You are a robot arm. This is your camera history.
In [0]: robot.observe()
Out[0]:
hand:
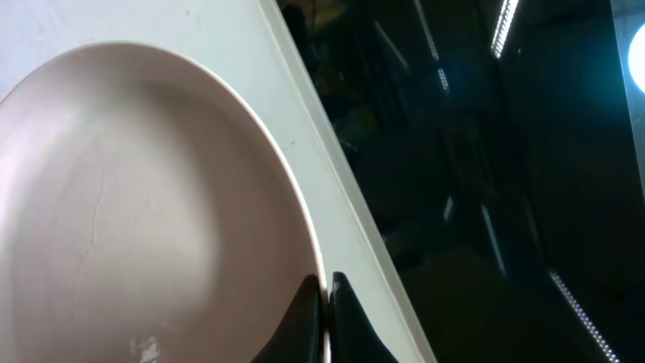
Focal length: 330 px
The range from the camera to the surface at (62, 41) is 0.399 meters.
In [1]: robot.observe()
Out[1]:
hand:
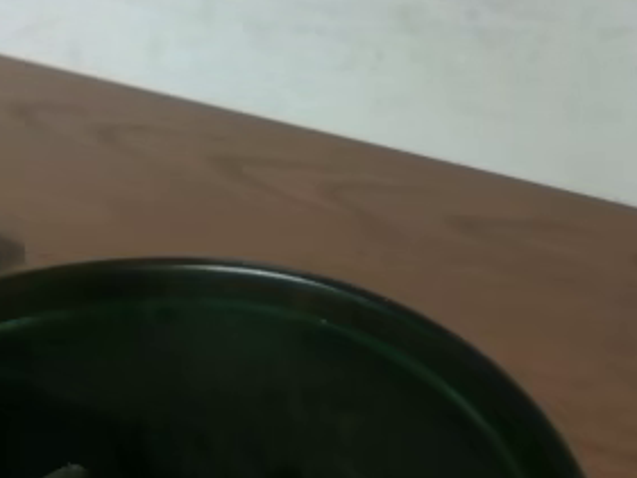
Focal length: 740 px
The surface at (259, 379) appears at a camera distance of 0.385 meters.
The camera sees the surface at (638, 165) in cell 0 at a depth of 0.505 meters.
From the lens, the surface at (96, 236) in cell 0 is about 0.136 meters away.
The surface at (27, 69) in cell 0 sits 0.404 meters from the camera.
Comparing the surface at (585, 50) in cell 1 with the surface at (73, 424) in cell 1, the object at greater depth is the surface at (585, 50) in cell 1.
